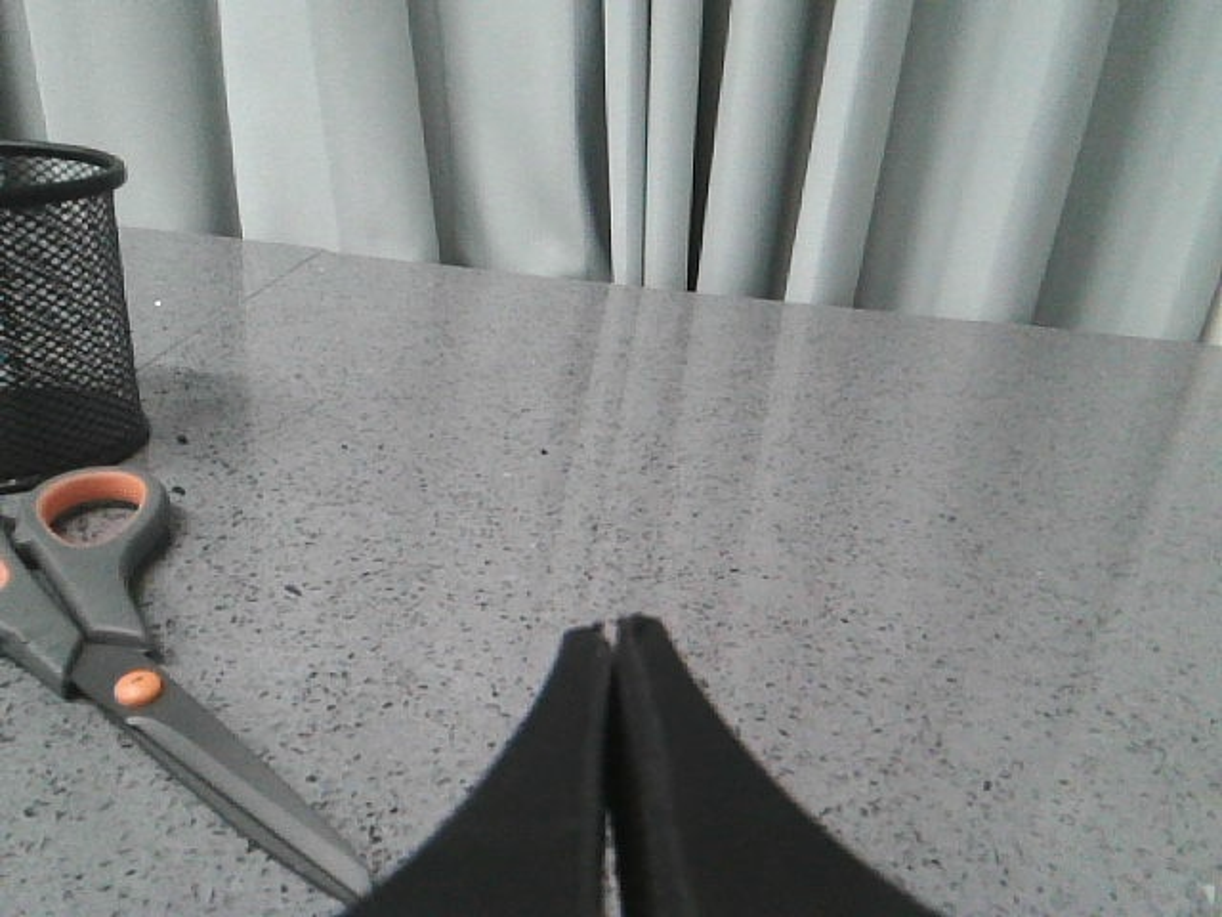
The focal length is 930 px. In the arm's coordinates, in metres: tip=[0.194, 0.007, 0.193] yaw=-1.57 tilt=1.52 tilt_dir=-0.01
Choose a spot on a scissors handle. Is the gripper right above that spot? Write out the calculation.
Scissors handle: pixel (90, 574)
Going straight down, the gripper lands: below the image
Error right in the image ≈ -0.138 m
Error up in the image ≈ 0.125 m
Image right, in the arm's axes = (cos(yaw), sin(yaw)) = (cos(-1.57), sin(-1.57)) = (0.001, -1.000)
Image up, in the arm's axes = (-sin(yaw), cos(yaw)) = (1.000, 0.001)
Move = error right · image right + error up · image up = -0.138 · (0.001, -1.000) + 0.125 · (1.000, 0.001) = (0.125, 0.138) m
Target = tip + move = (0.194, 0.007) + (0.125, 0.138) = (0.319, 0.145) m
Length of the move = √(0.125² + 0.138²) = 0.186 m
Lined up (within 0.02 m)? 0.186 ≥ 0.02, so no
